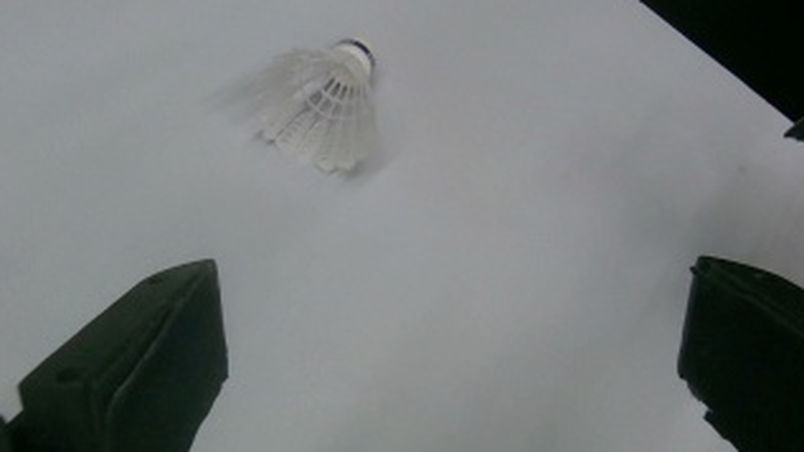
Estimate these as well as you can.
width across the white feathered shuttlecock at (313, 100): 0.064 metres
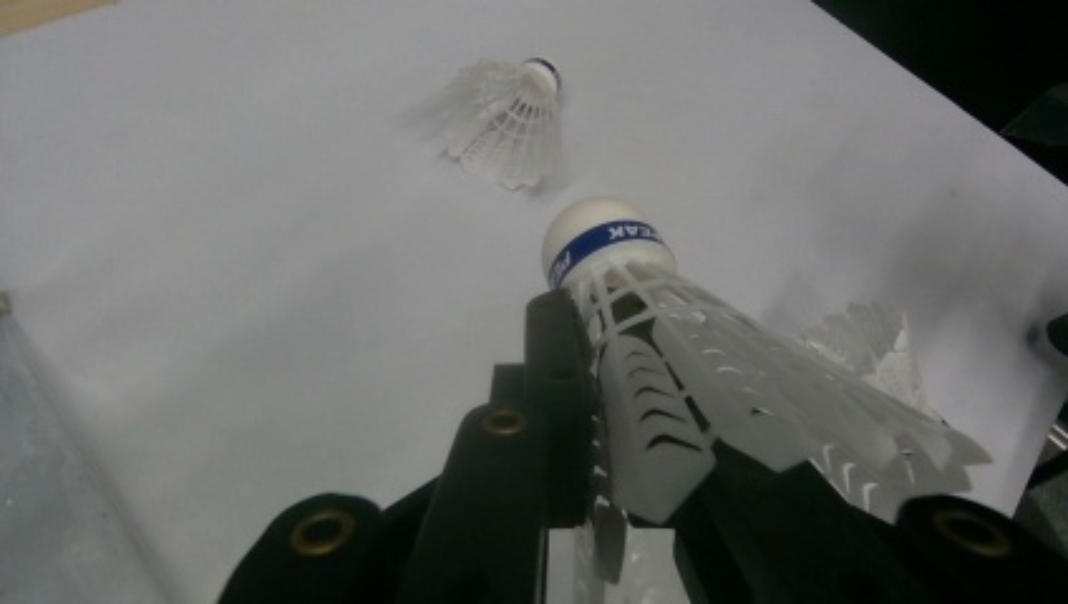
width across the white shuttlecock at (502, 127): 0.063 metres
